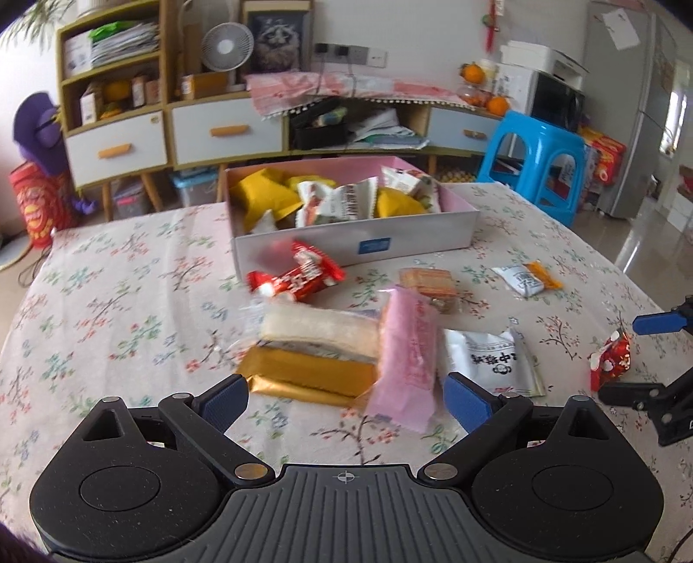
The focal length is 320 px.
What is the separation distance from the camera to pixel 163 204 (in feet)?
3.34

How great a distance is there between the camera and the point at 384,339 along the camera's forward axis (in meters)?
0.20

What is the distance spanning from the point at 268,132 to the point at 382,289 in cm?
89.6

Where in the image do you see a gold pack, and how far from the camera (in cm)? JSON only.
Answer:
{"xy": [308, 379], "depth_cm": 19.5}

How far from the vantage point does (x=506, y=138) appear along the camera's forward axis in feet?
3.98

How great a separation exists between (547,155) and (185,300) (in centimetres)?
114.8

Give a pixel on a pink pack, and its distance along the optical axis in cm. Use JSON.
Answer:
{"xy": [409, 360], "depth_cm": 18.4}

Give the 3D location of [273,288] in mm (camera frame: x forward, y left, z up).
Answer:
(242, 57, 8)

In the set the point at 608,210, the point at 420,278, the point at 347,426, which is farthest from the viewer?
the point at 608,210

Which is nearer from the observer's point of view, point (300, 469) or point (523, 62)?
point (300, 469)

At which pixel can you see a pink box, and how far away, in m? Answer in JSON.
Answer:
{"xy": [355, 242], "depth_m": 0.284}

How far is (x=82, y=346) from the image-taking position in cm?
20.1

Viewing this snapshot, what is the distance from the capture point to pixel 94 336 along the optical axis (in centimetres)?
21.1

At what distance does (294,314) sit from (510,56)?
1.67 meters

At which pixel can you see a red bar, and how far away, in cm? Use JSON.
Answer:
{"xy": [299, 276], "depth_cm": 24.4}

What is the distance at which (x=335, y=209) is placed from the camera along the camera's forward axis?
0.962ft

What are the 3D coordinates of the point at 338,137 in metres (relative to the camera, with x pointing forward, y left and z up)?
(1.021, 0.033, 0.556)

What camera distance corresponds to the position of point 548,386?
0.20m

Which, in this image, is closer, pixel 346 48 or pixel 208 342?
pixel 208 342

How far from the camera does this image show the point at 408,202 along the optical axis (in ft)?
1.06

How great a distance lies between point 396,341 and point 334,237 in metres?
0.12

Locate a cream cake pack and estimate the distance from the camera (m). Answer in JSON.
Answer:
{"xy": [315, 331], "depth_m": 0.212}

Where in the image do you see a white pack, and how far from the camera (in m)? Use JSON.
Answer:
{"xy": [489, 362], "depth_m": 0.197}
